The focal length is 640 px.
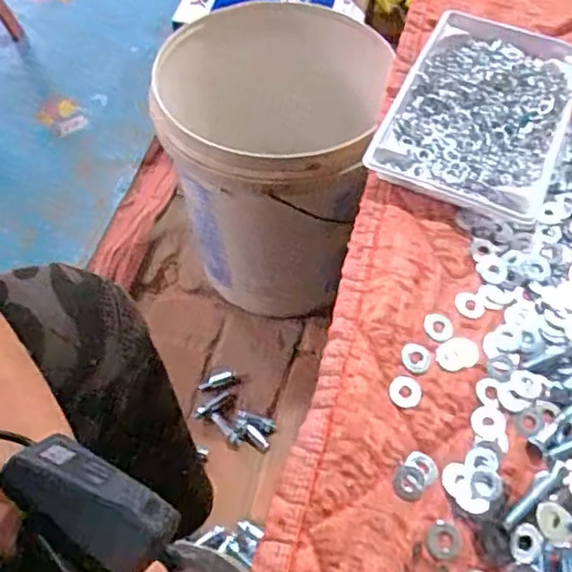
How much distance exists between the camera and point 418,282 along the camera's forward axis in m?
0.495

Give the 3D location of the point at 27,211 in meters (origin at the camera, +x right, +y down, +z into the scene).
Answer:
(-0.438, -0.131, 1.147)

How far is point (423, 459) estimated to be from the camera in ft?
1.414

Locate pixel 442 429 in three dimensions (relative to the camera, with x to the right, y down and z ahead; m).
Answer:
(0.107, 0.097, 0.440)

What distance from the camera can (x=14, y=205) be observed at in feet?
3.765

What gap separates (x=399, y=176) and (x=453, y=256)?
0.082 metres

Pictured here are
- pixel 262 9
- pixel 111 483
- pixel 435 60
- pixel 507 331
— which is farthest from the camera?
pixel 262 9

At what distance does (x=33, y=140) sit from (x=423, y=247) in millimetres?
883

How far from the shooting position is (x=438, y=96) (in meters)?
0.576

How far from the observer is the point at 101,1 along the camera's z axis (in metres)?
1.290

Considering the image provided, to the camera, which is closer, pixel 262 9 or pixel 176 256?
pixel 262 9

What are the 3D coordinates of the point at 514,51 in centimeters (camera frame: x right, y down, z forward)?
(22.6, -23.2, 59.9)

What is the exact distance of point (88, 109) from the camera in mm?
1182

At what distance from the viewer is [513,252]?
504mm

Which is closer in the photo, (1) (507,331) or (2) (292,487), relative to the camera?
(2) (292,487)

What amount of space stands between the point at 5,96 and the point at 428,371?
39.86 inches

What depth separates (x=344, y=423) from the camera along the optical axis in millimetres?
439

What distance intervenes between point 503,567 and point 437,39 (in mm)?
473

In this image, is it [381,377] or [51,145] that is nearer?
[381,377]

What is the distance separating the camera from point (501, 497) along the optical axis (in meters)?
0.416

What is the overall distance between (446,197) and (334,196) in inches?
9.02

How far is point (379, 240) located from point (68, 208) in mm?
784

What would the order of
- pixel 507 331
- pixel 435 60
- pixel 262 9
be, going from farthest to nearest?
1. pixel 262 9
2. pixel 435 60
3. pixel 507 331
